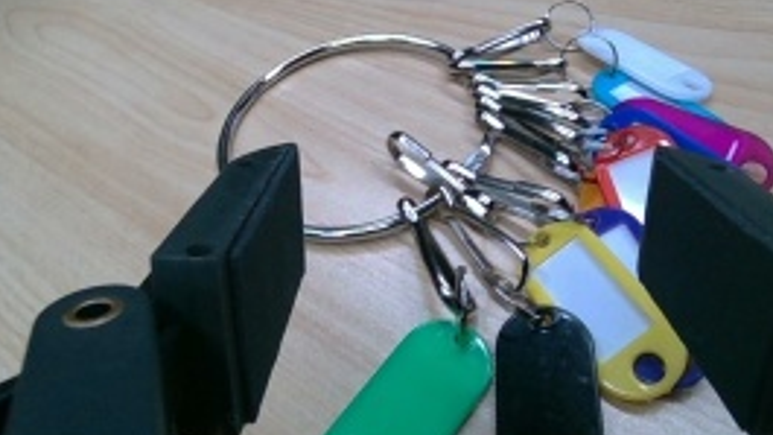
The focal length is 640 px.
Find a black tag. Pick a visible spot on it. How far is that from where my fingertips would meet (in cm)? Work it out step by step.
Where the fingertips would meet: pixel (471, 218), depth: about 11.2 cm
Black tag: pixel (549, 413), depth: about 12.9 cm
Ahead = object depth - fingertip depth = 12.9 - 11.2 = 1.7 cm
Right of the fingertips: about 1.7 cm
Down from the fingertips: about 4.1 cm
Straight-line distance = sqrt(ahead^2 + right^2 + down^2) = sqrt(1.7^2 + 1.7^2 + 4.1^2) = 4.8 cm
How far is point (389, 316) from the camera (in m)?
0.153
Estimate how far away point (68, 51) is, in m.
0.236
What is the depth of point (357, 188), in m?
0.180
